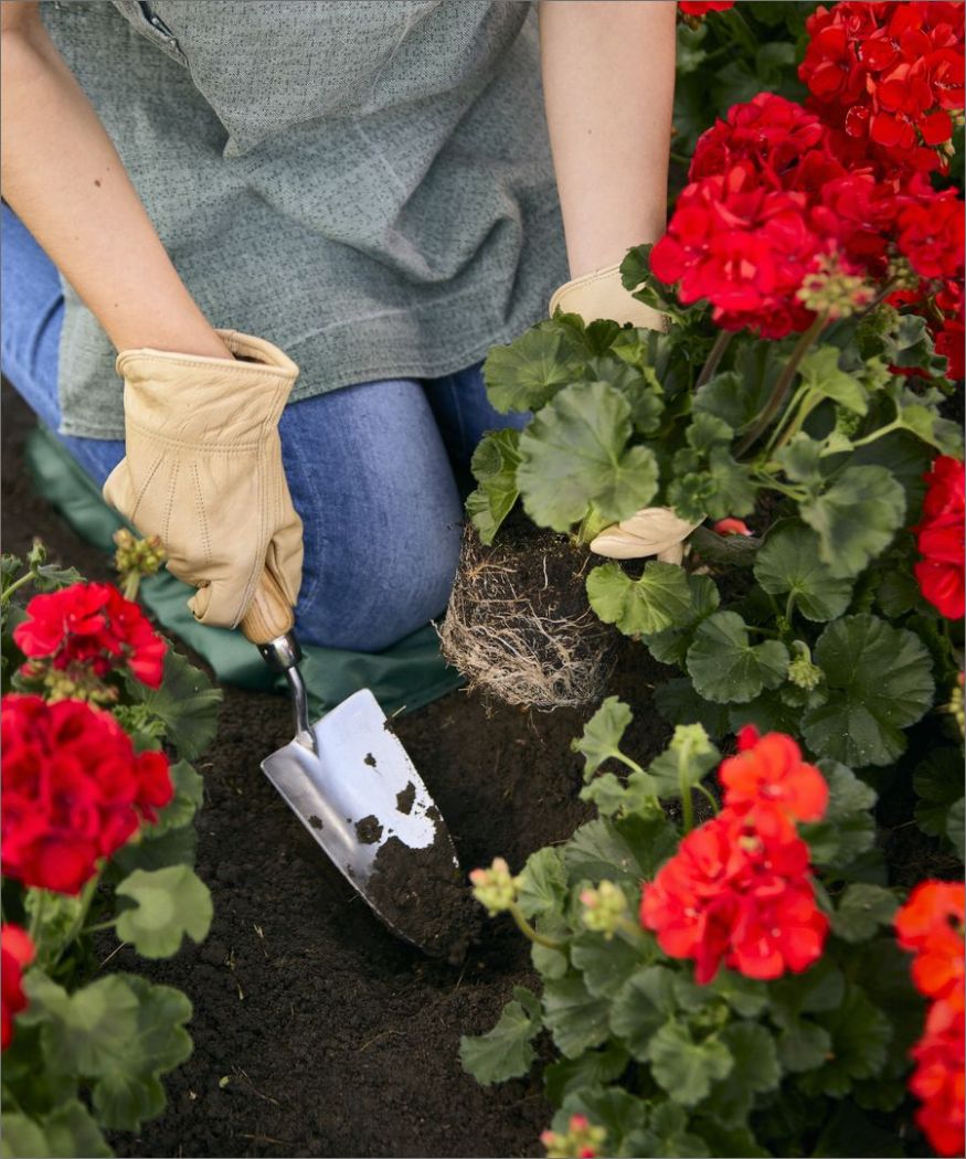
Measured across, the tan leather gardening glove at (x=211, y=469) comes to 0.10 meters.
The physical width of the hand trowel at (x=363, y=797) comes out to 0.08 meters.
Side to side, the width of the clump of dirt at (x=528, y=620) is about 0.09 meters.
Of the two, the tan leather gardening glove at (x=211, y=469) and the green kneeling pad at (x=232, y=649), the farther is the green kneeling pad.
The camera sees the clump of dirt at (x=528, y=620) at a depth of 1.07 meters.
